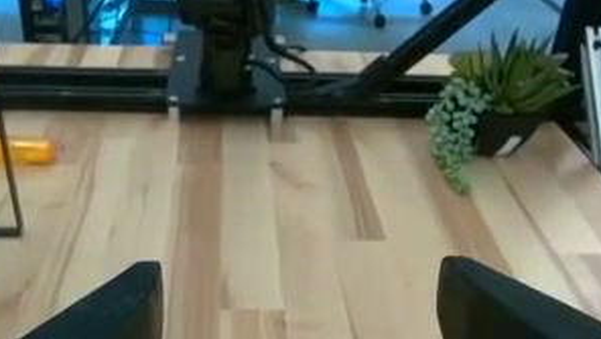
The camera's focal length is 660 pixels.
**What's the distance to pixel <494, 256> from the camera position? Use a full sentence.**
The camera's distance to pixel <494, 256> comes out to 20.9 inches.

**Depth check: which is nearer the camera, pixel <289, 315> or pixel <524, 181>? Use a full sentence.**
Measured from the camera, the closer of pixel <289, 315> and pixel <524, 181> is pixel <289, 315>.

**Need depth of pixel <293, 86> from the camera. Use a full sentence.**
From the viewpoint of this photo, pixel <293, 86> is 28.5 inches away.

